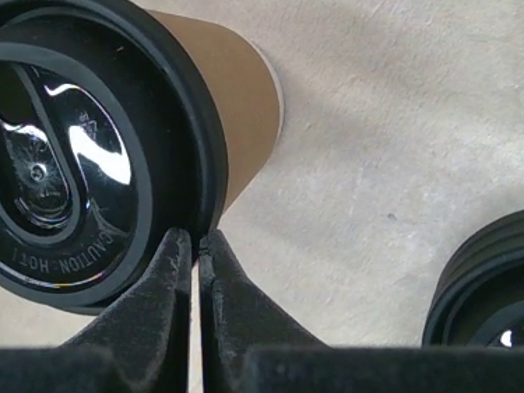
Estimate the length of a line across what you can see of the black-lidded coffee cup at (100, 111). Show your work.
Physical size ≈ 7.7 cm
Opposite edges: (42, 303), (133, 4)
Size in the image = √((133 - 42)² + (303 - 4)²) = 313 px
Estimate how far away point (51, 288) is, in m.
0.155
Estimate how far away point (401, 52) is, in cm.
20.3
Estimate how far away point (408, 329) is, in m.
0.232
